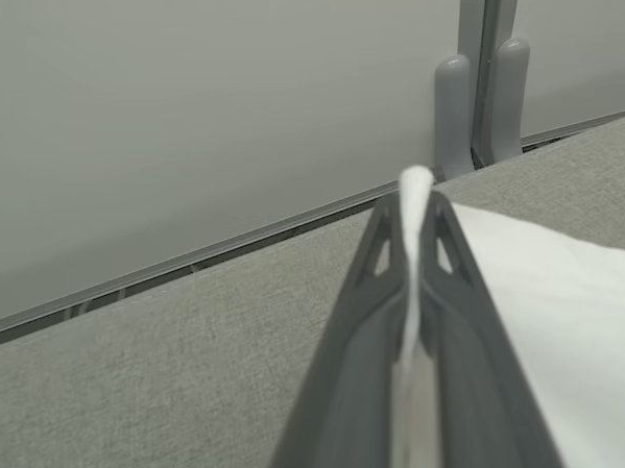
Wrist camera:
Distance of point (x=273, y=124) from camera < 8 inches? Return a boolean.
False
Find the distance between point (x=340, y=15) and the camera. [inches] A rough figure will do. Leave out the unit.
16
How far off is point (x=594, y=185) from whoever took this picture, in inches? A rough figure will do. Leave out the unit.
9
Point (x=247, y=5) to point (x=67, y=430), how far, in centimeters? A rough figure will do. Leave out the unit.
30
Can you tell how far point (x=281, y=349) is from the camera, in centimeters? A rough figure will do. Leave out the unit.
21
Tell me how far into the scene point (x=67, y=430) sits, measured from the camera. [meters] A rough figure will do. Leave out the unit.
0.21
